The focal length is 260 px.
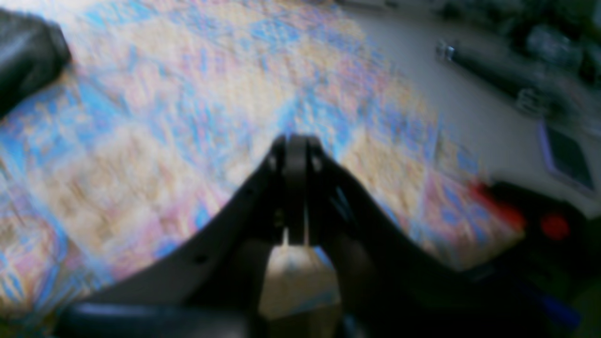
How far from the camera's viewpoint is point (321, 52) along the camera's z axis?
426 mm

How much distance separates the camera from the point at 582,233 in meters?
0.238

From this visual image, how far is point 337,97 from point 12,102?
0.334m

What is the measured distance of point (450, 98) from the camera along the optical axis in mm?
403

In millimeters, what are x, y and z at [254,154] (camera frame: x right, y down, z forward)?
(-45, -15, 252)

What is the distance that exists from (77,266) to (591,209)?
495 millimetres

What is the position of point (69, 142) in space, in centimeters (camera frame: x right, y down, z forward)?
(-20.2, -2.4, 22.3)

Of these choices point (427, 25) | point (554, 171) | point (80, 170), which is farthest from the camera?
point (427, 25)

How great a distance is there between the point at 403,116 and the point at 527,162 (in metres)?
0.167

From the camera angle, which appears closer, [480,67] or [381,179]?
[381,179]

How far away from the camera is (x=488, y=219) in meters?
0.254

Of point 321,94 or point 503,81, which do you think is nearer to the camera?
point 321,94

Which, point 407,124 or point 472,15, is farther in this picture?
point 472,15

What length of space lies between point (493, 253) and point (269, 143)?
9.10 inches

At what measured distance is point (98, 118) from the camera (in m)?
0.247

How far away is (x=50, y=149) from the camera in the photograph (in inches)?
8.42

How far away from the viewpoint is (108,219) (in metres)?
0.186

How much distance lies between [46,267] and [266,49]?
0.361 metres

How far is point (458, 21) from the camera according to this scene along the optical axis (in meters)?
0.760

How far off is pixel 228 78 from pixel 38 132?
0.192 m

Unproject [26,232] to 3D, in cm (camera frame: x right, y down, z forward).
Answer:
(-18.3, 4.2, 16.9)

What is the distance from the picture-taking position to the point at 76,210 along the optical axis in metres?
0.186

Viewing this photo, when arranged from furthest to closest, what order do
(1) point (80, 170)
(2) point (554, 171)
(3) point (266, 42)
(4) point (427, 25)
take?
(4) point (427, 25)
(3) point (266, 42)
(2) point (554, 171)
(1) point (80, 170)
